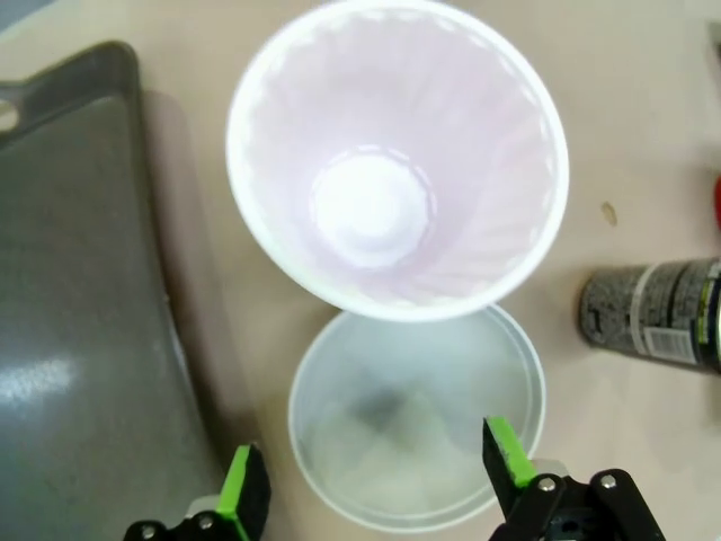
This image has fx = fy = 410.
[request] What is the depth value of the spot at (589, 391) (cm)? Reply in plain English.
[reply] It's 23.7 cm away.
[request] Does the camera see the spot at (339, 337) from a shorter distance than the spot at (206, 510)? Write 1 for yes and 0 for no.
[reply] 0
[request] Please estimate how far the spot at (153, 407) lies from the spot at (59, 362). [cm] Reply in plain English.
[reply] Estimated: 5.9 cm.
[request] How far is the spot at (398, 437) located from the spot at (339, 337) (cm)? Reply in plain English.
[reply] About 6.4 cm, straight-line.
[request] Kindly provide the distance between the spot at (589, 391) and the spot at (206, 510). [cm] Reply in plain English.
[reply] Roughly 24.7 cm in a straight line.
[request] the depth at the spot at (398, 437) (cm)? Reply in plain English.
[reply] Close to 20.6 cm.
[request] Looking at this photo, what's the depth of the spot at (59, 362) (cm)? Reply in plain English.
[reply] Its depth is about 17.6 cm.
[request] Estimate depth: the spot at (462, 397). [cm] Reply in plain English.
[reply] 20.7 cm, roughly.
